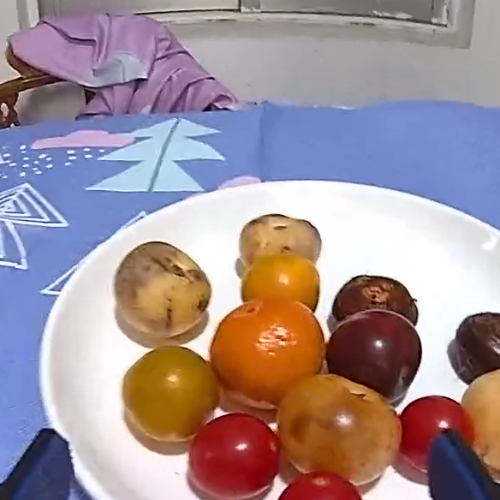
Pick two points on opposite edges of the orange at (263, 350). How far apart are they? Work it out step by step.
True span ≈ 4.5 cm
Opposite edges: (221, 383), (312, 313)
Span in pixels = √((312 − 221)² + (383 − 313)²) = 115 px
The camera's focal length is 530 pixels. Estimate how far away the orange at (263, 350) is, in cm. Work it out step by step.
Distance from the camera = focal length × true span / span in pixels = 530 × 4.5 / 115 = 20.7 cm
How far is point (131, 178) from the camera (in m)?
0.393
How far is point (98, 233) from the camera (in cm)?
33.8
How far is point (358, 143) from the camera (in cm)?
45.2
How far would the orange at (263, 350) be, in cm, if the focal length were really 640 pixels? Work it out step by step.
Distance from the camera = focal length × true span / span in pixels = 640 × 4.5 / 115 = 25.0 cm
